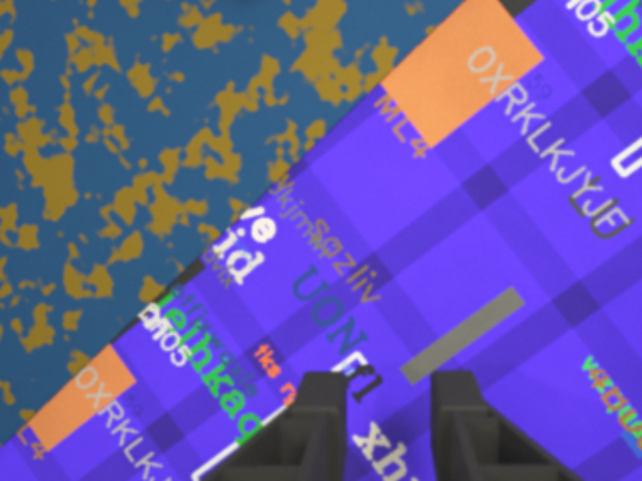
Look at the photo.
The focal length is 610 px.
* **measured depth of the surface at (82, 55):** 19 cm
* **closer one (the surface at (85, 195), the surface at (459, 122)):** The surface at (459, 122)
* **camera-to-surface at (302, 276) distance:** 18 cm
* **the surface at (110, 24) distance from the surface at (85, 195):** 5 cm
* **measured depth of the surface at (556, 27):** 16 cm
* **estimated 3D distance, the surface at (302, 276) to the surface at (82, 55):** 9 cm
